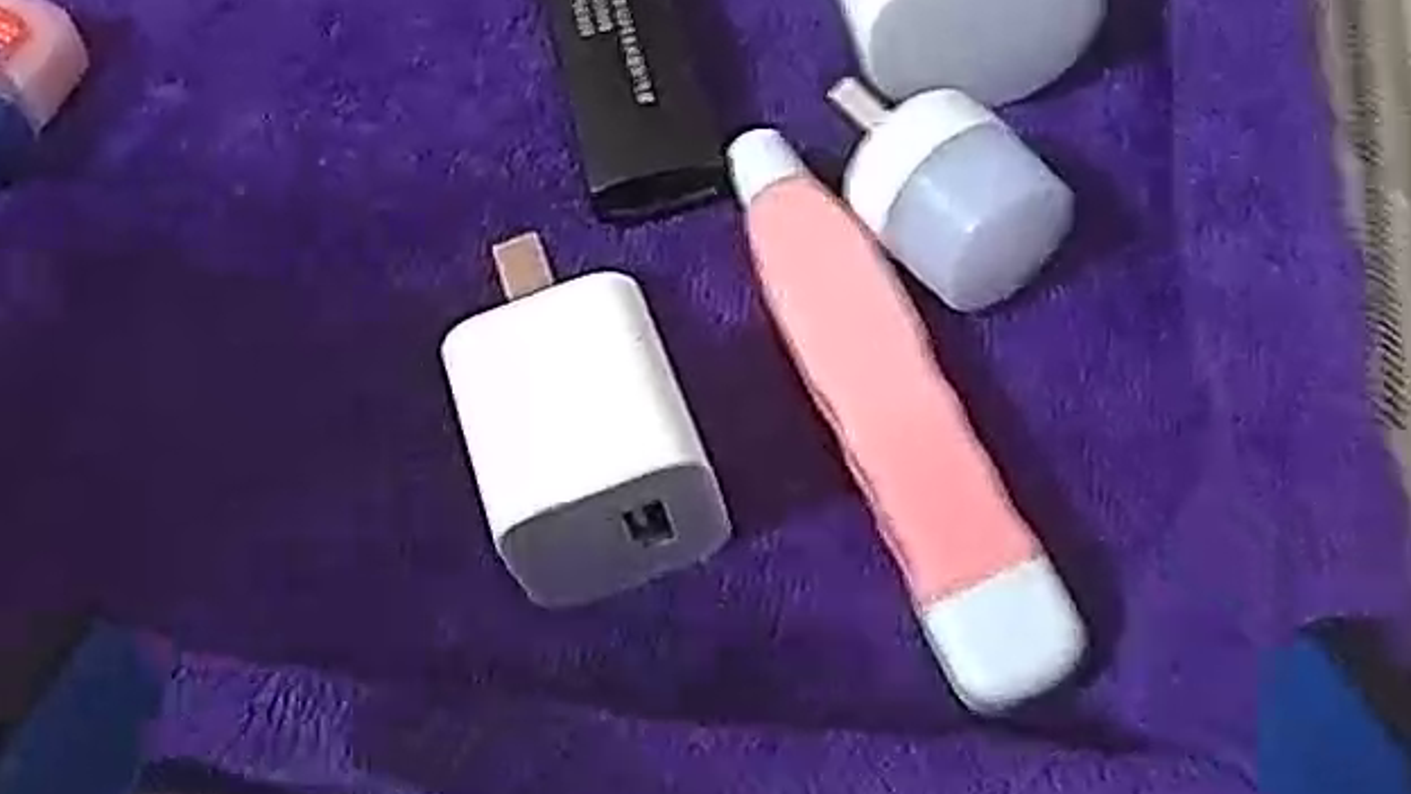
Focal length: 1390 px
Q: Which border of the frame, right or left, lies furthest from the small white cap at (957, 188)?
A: left
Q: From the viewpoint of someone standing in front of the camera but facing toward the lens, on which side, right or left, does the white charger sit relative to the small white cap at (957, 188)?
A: right
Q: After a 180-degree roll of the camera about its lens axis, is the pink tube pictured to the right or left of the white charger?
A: left
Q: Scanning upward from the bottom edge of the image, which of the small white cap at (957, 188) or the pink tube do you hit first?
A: the pink tube
